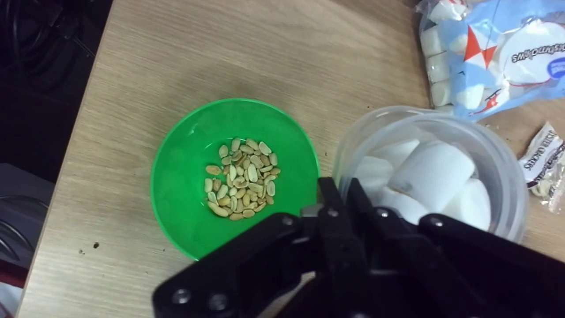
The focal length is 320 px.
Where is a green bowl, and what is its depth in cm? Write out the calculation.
Location: (246, 118)
Edge pixels: (152, 204), (307, 135)
Apparent size = sqrt((307 - 152)^2 + (204 - 135)^2) = 170 px
True size ≈ 15.8 cm
Distance from the camera = focal length * true size / apparent size = 320 * 15.8 / 170 = 29.7 cm
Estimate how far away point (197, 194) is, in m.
0.34
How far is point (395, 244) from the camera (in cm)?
10.2
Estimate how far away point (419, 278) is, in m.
0.09
